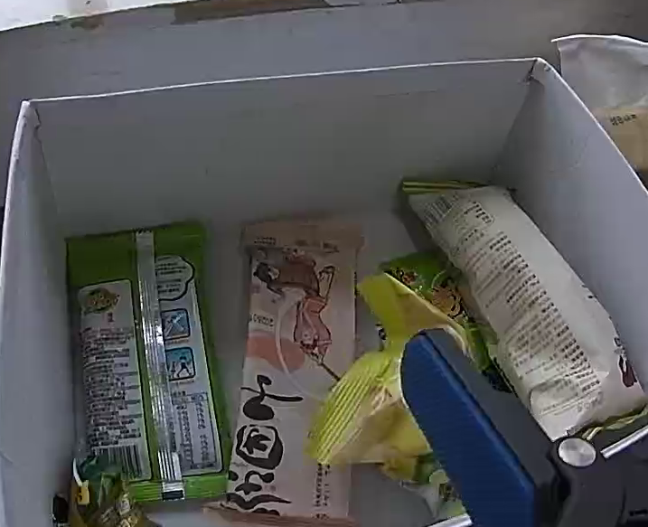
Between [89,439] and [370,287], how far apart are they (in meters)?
0.150

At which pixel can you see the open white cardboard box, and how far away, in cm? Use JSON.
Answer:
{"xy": [603, 172], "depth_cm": 27.2}

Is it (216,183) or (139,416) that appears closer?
(139,416)

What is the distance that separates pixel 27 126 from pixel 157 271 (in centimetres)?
11.1

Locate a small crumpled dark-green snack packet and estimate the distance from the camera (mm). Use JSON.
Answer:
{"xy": [106, 523], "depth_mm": 186}

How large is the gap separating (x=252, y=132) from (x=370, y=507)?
0.194 m

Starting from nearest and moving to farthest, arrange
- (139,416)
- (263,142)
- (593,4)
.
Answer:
(139,416), (263,142), (593,4)

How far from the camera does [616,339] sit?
25.4 centimetres

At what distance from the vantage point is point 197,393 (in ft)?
0.853

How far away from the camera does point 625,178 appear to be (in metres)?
0.257

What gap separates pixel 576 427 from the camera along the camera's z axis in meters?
0.228

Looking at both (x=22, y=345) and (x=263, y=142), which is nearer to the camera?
(x=22, y=345)

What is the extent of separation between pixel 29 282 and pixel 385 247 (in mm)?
212

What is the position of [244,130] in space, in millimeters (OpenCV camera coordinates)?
(-39, -65, 267)

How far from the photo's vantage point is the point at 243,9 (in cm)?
27.9

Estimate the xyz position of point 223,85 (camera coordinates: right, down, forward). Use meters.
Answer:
(-0.045, -0.081, 0.242)

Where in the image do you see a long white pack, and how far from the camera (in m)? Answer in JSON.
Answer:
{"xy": [522, 299], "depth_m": 0.273}

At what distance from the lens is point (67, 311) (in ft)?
0.876

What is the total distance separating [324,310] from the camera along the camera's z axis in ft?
0.961

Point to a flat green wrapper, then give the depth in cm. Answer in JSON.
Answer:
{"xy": [148, 361], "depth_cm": 26.4}

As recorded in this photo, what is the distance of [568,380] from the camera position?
0.803 ft
